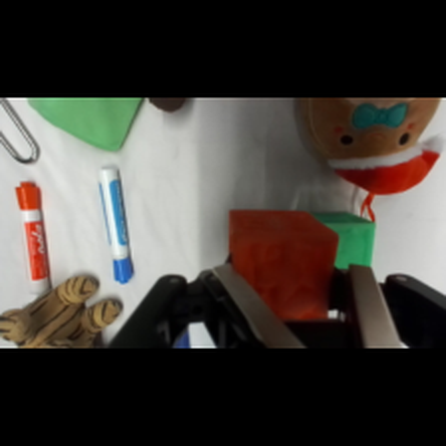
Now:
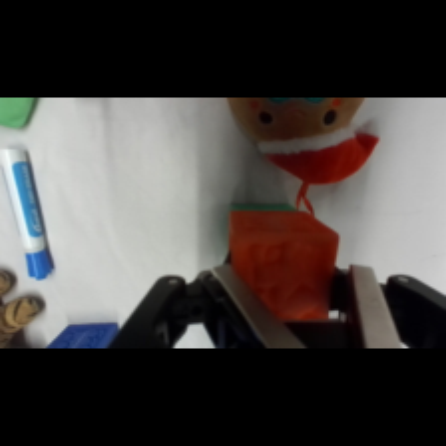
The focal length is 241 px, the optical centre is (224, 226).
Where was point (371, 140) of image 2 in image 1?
[433, 156]
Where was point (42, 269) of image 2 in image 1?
[126, 274]
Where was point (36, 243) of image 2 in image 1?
[123, 251]
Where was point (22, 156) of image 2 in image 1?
[116, 175]
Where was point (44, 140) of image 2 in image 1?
[134, 161]
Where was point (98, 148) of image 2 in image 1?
[180, 166]
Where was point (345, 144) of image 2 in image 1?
[413, 160]
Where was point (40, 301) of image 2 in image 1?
[120, 303]
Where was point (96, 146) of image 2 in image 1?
[178, 165]
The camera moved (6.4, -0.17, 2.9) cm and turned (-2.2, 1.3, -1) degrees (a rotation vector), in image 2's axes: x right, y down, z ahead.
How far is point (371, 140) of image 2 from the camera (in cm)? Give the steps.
In image 1: (433, 156)
Lens distortion: small
With the camera's turn undone = (433, 156) rotated by (2.2, -1.3, 1) degrees = (427, 151)
Disparity in x = 427 - 371 = 56 px
Pixels from centre = 427 - 224 = 203 px
Depth = (focal length · move right - pixels from centre · move ahead) / disparity = (241 · 6.4 - 203 · 2.9) / 56 = (1542.4 - 588.7) / 56 = 953.7 / 56 = 17.0 cm
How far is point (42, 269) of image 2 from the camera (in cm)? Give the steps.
In image 1: (126, 274)
Lens distortion: small
With the camera's turn undone = (126, 274) rotated by (2.2, -1.3, 1) degrees = (120, 263)
Disparity in x = 120 - 42 = 78 px
Pixels from centre = 120 - 224 = -104 px
Depth = (focal length · move right - pixels from centre · move ahead) / disparity = (241 · 6.4 - (-104) · 2.9) / 78 = (1542.4 - (-301.6)) / 78 = 1844 / 78 = 23.6 cm
